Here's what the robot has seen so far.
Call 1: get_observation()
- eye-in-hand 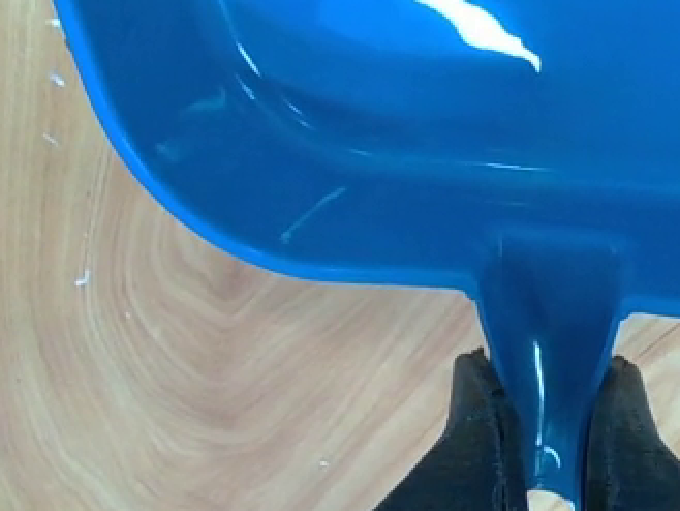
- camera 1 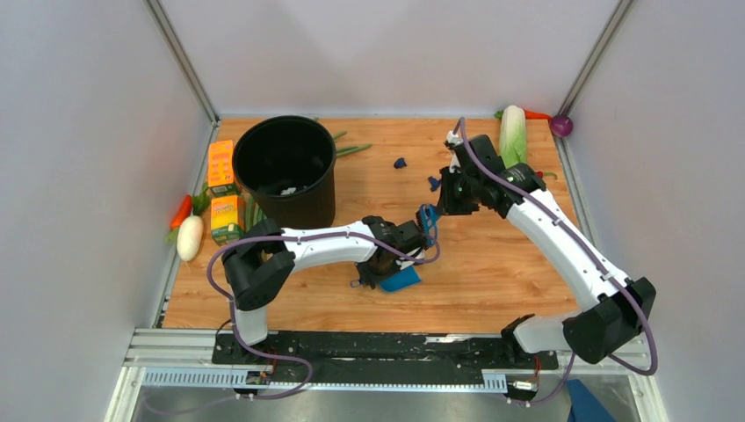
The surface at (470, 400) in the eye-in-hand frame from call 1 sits 0.118 m from the camera.
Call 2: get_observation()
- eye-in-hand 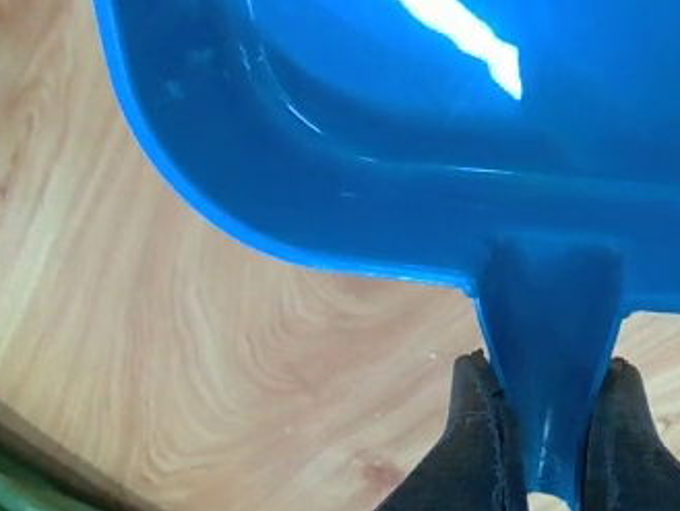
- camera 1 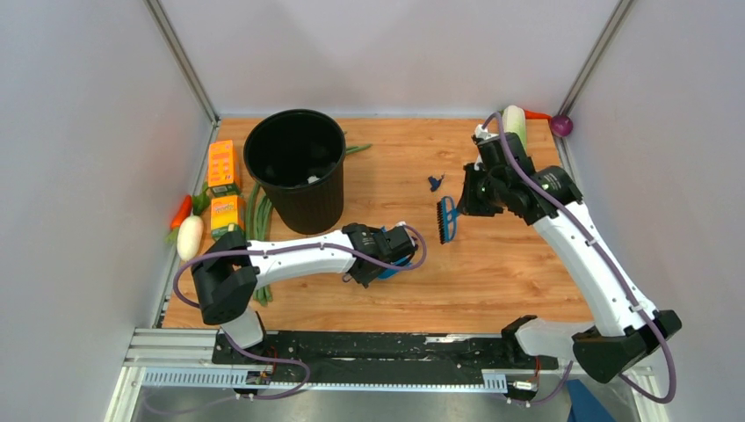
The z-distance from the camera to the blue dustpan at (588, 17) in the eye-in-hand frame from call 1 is 0.120 m.
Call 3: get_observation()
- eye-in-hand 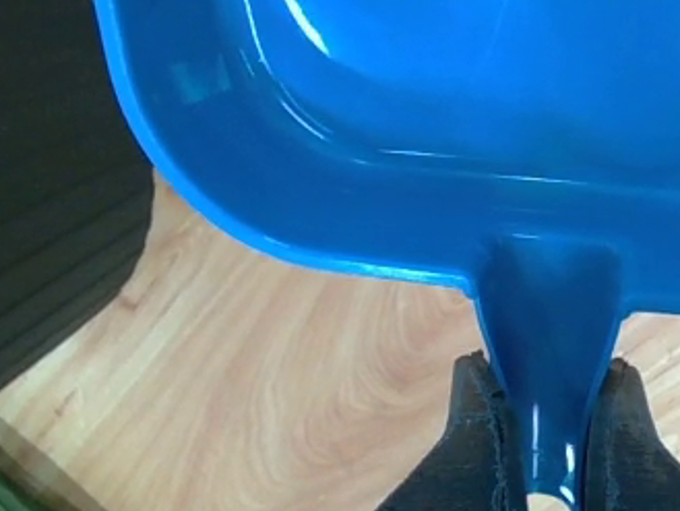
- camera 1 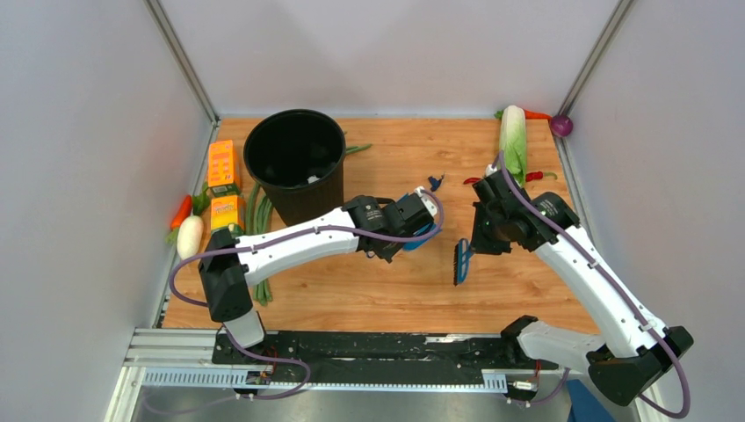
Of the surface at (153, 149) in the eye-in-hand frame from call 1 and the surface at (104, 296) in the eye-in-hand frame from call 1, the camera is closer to the surface at (153, 149) in the eye-in-hand frame from call 1.
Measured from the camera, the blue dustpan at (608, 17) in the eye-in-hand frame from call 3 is 0.119 m away.
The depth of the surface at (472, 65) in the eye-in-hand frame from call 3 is 0.129 m.
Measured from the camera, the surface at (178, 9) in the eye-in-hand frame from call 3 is 0.131 m away.
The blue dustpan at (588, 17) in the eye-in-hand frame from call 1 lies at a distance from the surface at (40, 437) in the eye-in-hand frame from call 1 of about 0.199 m.
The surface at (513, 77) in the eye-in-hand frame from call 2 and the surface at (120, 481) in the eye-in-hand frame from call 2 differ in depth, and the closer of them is the surface at (513, 77) in the eye-in-hand frame from call 2.
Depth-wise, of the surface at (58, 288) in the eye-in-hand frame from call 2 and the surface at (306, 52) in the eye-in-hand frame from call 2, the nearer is the surface at (306, 52) in the eye-in-hand frame from call 2.
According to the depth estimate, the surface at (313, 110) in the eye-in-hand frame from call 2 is 0.140 m from the camera.
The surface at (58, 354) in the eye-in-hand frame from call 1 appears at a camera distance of 0.229 m.
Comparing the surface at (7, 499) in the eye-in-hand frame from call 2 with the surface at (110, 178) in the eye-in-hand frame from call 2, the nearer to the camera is the surface at (110, 178) in the eye-in-hand frame from call 2.
